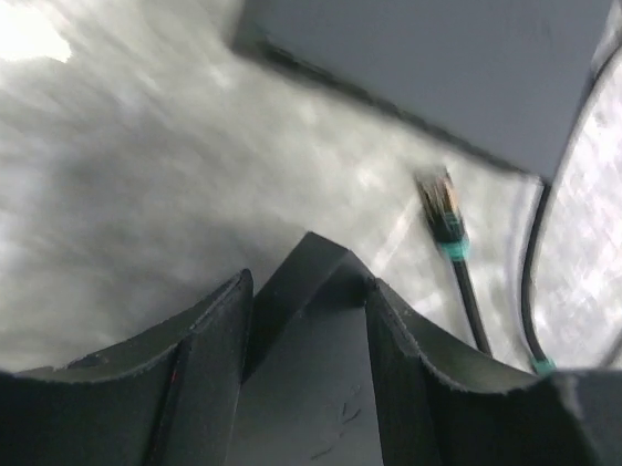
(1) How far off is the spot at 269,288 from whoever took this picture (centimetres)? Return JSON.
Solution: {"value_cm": 15.4}
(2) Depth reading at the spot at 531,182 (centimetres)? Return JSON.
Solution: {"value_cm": 23.4}
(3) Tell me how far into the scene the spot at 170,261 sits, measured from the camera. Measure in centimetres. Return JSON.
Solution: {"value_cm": 13.8}
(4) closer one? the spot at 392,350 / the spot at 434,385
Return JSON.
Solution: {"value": "spot at 434,385"}
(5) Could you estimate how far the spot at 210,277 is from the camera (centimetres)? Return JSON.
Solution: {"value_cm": 14.7}
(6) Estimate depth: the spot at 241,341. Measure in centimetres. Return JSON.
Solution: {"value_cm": 13.6}
